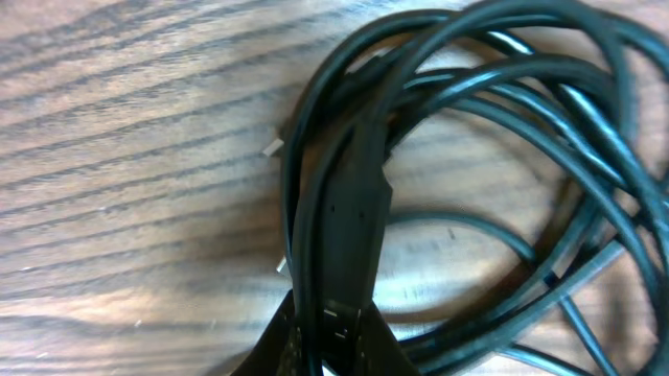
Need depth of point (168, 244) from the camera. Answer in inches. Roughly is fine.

The camera is separated from point (168, 244) by 4 inches.

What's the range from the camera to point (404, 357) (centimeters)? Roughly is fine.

In this image, the depth of point (404, 357) is roughly 6 centimeters.

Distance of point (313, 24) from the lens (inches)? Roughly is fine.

The range from the camera to point (313, 24) is 3 inches.

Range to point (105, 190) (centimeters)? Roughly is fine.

Seen from the camera, point (105, 190) lies at a depth of 10 centimeters.

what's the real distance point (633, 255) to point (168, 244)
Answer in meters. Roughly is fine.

distance from point (633, 255) to point (168, 244) is roughly 0.13 meters

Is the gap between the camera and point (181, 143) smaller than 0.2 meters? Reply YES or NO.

YES

